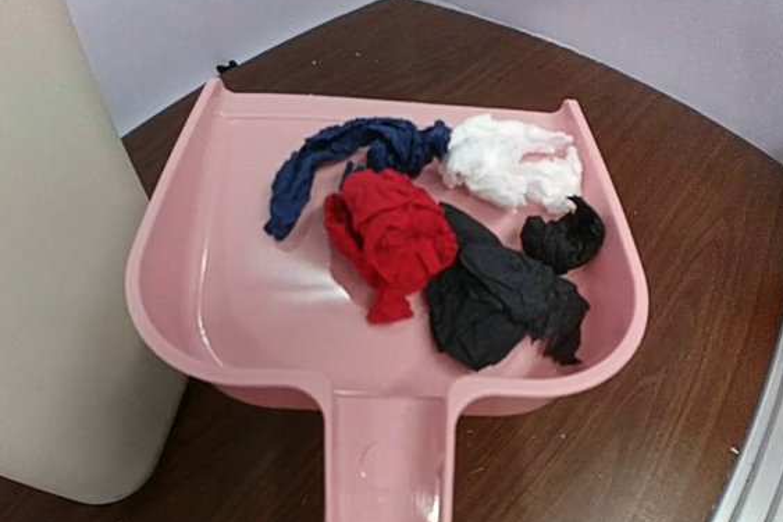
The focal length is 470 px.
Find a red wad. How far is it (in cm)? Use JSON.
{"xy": [392, 233], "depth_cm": 12.2}
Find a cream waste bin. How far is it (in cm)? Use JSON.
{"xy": [21, 261], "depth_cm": 14.2}
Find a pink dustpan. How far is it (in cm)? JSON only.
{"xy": [256, 294], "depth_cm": 13.7}
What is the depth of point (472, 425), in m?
0.287
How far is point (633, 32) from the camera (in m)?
0.485
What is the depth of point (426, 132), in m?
0.140
